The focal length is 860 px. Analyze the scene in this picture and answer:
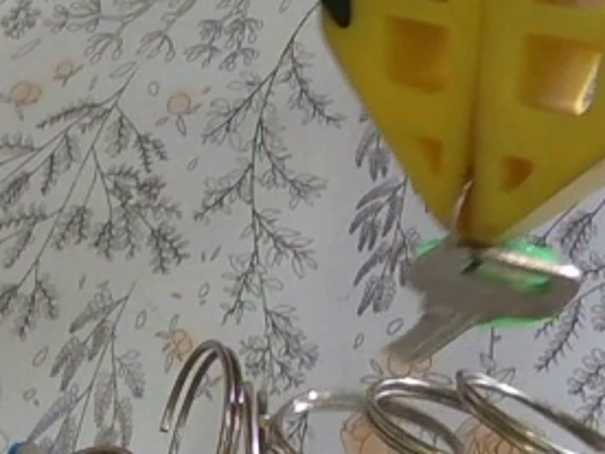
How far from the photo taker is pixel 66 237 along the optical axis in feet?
1.007

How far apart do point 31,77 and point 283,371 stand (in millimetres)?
165

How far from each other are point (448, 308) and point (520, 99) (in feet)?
0.129

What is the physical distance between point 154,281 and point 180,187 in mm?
37

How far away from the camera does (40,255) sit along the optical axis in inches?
12.02

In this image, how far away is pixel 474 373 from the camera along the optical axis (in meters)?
0.264

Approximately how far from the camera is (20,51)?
1.145ft

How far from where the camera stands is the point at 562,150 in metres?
0.108

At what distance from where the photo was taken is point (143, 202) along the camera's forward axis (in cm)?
30.8

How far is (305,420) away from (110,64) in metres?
0.165

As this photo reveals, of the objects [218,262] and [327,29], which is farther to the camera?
[218,262]

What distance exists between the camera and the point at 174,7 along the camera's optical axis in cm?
34.6

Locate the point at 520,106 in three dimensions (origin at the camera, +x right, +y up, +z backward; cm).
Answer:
(2.7, 1.5, -10.9)

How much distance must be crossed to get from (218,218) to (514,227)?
19.2 centimetres

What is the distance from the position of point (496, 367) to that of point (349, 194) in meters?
0.076

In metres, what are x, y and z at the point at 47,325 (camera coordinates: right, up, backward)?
(-0.089, -0.034, -0.293)

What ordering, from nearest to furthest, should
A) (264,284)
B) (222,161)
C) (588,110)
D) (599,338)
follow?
(588,110) < (599,338) < (264,284) < (222,161)

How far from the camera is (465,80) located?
0.113 metres

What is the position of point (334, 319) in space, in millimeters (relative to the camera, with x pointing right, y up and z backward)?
(10, -30, -279)

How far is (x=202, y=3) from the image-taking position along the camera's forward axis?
0.345m

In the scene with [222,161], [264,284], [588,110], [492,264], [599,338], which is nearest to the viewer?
[588,110]

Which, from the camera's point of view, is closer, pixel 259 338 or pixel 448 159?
pixel 448 159

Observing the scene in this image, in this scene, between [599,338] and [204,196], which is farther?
[204,196]
